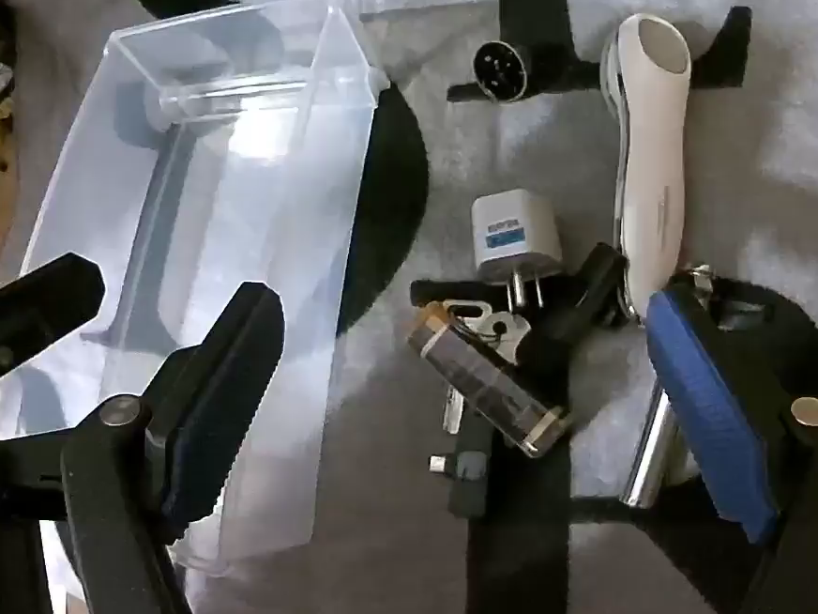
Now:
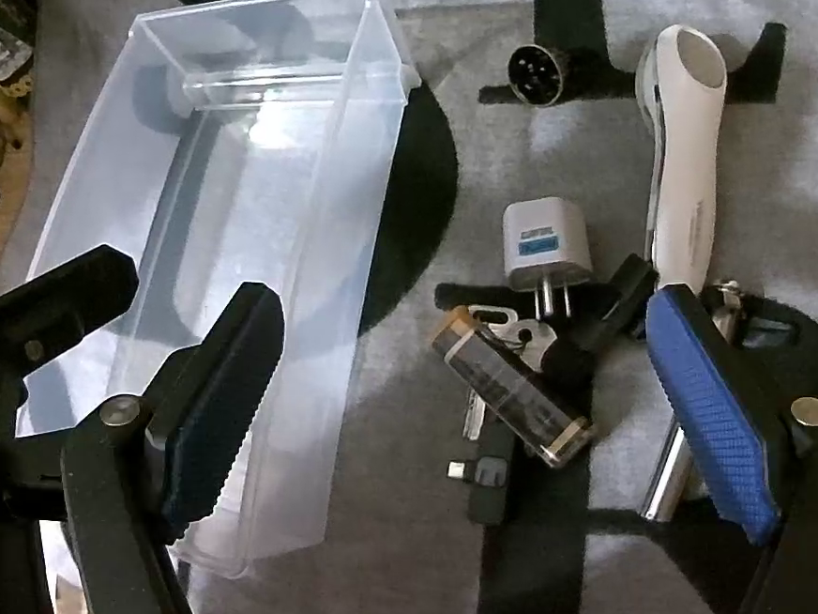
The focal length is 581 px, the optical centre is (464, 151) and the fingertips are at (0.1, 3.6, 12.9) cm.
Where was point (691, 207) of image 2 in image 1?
[659, 193]
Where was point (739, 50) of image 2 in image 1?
[704, 35]
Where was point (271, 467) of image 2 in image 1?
[255, 468]
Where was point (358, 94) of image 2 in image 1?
[326, 100]
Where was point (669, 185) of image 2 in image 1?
[635, 172]
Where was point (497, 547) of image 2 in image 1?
[482, 540]
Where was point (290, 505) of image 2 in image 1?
[276, 506]
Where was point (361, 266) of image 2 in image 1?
[336, 269]
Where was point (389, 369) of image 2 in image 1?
[369, 368]
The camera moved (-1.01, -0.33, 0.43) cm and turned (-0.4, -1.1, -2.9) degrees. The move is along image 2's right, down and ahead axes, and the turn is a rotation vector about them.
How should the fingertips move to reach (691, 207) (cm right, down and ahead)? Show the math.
Same point in image 1: (659, 193)
Lens distortion: too large to triangulate
Depth ≈ 22.8 cm
Right of the camera ≈ 9.5 cm
Down from the camera ≈ 2.4 cm
Offset = (right, down, depth) - fingertips = (9.5, 2.4, 22.8) - (0.1, 3.6, 12.9) = (9.4, -1.2, 9.9) cm
Between the fingers? no
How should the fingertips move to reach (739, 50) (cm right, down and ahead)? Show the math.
Same point in image 1: (704, 35)
Lens distortion: too large to triangulate
Depth ≈ 29.2 cm
Right of the camera ≈ 15.2 cm
Down from the camera ≈ -5.6 cm
Offset = (right, down, depth) - fingertips = (15.2, -5.6, 29.2) - (0.1, 3.6, 12.9) = (15.1, -9.2, 16.3) cm
Between the fingers? no
